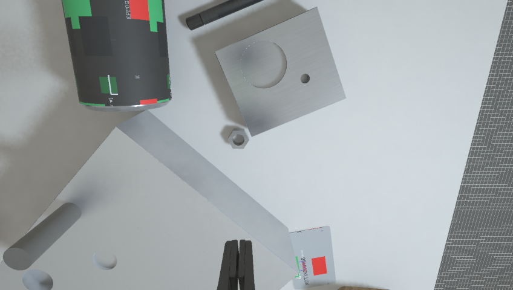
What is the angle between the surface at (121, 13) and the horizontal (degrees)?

26 degrees

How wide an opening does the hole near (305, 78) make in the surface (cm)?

0.9 centimetres

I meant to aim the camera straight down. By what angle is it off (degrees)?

17 degrees

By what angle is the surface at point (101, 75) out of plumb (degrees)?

87 degrees

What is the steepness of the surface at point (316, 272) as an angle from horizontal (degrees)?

0 degrees

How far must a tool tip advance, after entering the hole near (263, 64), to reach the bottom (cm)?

0.4 centimetres

